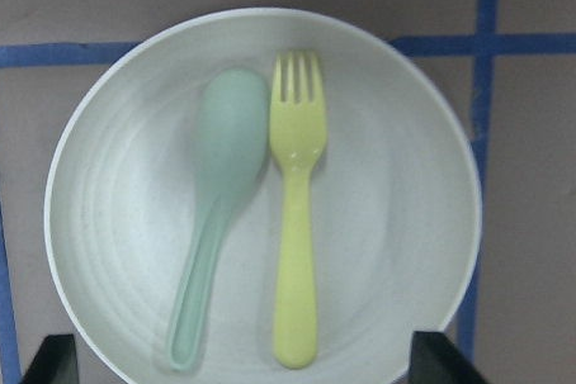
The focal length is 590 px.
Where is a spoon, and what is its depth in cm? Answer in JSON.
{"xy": [234, 113], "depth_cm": 27.9}
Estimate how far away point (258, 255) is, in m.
0.302
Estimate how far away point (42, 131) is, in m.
0.286
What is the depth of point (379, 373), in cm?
29.6
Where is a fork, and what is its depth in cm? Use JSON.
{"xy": [298, 134], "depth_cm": 27.0}
